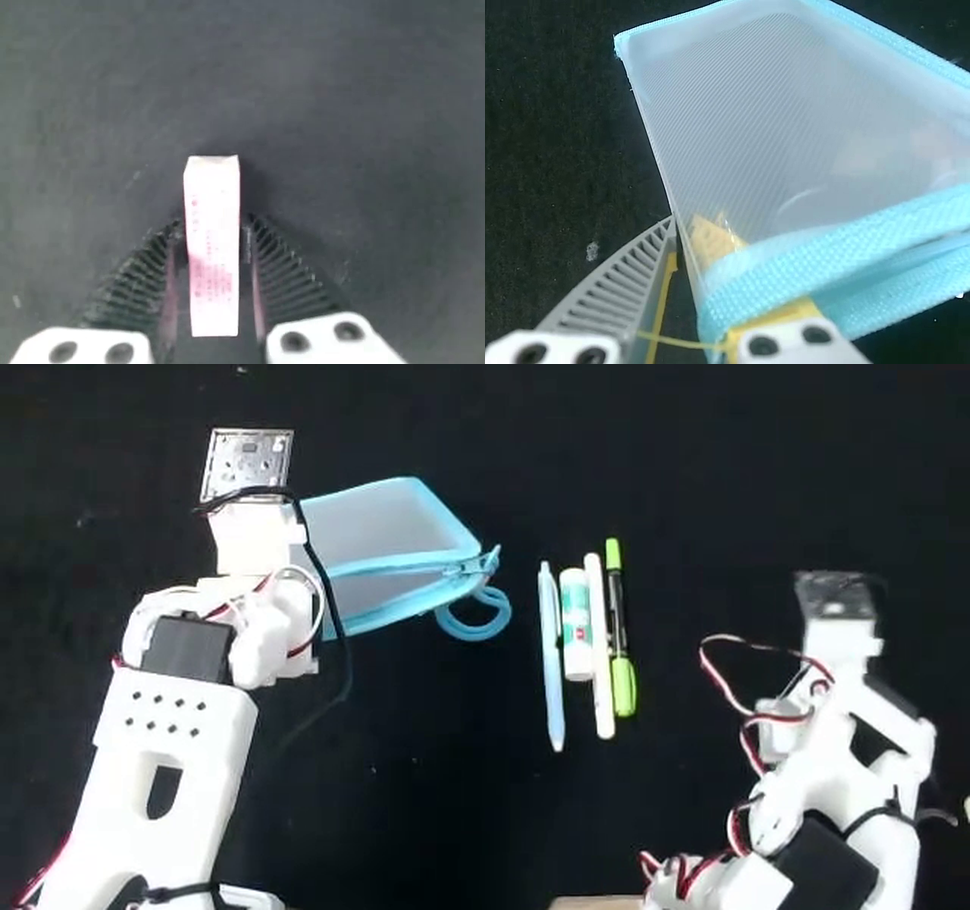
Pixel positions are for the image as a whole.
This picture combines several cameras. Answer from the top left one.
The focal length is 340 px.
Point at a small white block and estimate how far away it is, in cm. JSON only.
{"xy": [211, 189], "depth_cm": 10.4}
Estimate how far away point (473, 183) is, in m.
0.14
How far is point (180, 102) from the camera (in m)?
0.11
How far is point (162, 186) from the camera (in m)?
0.12
